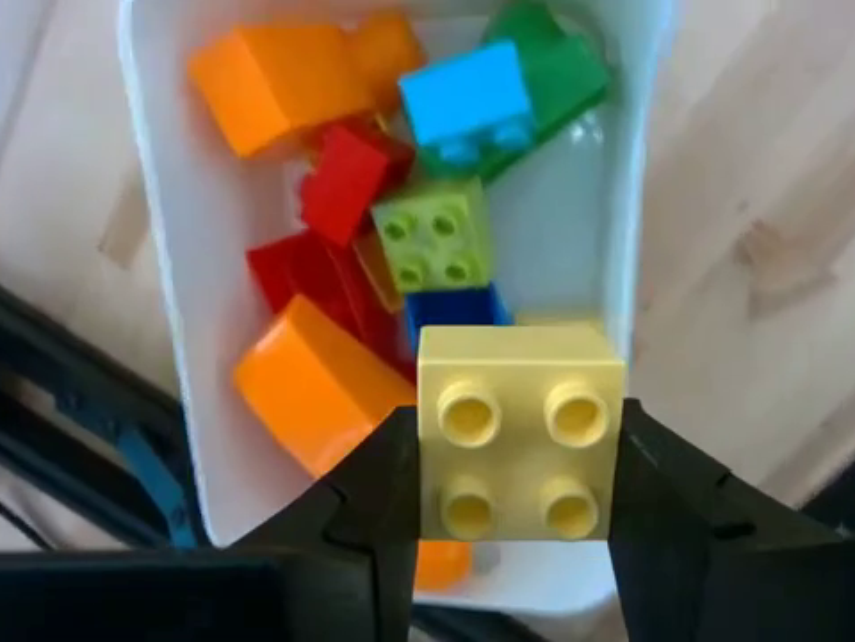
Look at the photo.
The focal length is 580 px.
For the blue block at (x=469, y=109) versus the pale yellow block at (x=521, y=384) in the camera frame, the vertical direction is up.
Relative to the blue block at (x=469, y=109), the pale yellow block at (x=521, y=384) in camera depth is closer.
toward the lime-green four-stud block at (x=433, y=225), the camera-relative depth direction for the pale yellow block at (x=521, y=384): farther
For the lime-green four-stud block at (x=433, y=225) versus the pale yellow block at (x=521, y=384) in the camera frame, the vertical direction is up.
